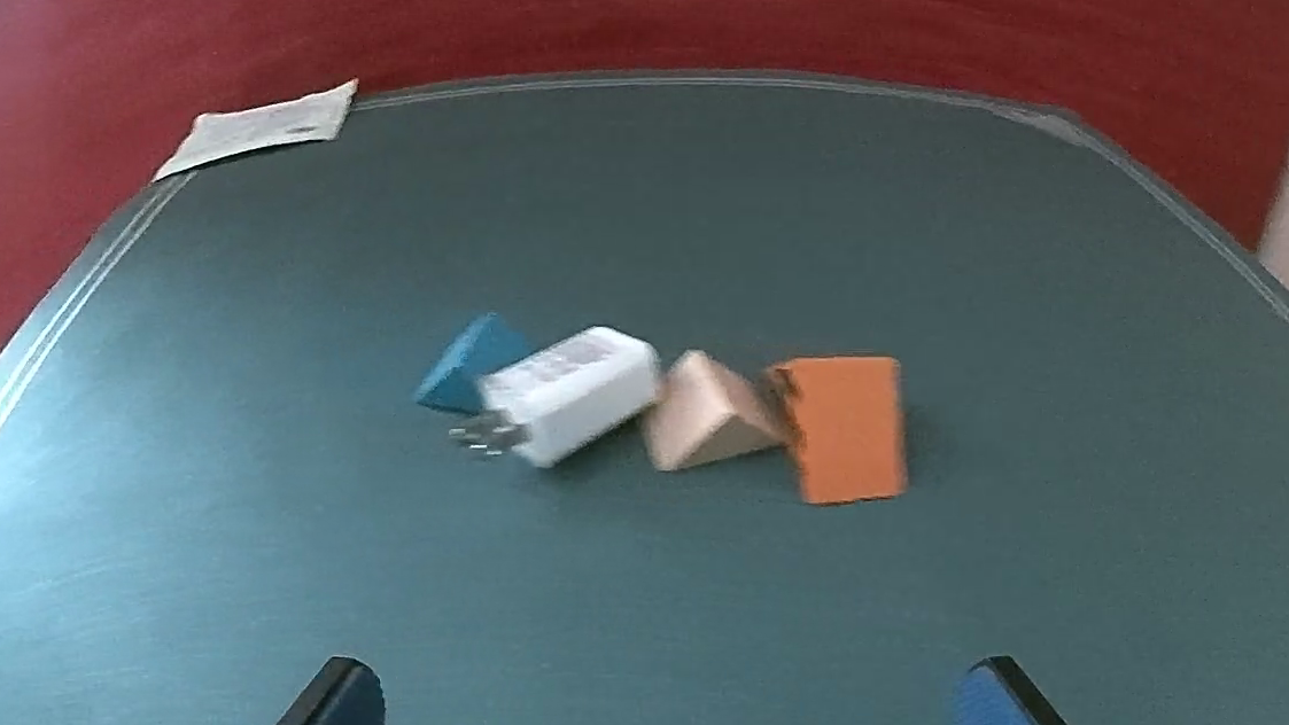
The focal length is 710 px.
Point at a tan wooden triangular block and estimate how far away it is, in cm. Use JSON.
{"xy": [707, 412], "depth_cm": 21.0}
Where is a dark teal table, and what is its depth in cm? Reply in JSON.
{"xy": [673, 203], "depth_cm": 34.7}
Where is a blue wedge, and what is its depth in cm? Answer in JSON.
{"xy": [472, 364], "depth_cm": 22.1}
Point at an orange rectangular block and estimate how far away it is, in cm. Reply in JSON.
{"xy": [847, 429], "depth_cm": 20.5}
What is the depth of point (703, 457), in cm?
21.5
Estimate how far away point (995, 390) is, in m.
0.251
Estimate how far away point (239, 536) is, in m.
0.187
